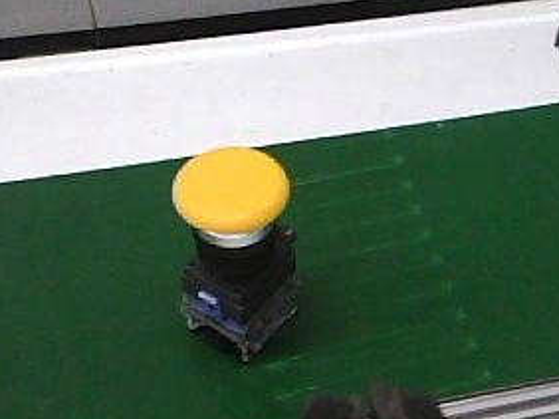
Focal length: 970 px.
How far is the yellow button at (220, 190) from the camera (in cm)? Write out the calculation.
Physical size ≈ 3.7 cm
Edges: (173, 190), (288, 190)
Size in the image = 288 - 173 = 115 px
Depth = focal length * physical size / size in the image = 970 * 3.7 / 115 = 31.2 cm
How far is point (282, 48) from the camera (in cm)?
60.4
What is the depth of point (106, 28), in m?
0.60
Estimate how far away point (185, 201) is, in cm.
31.2
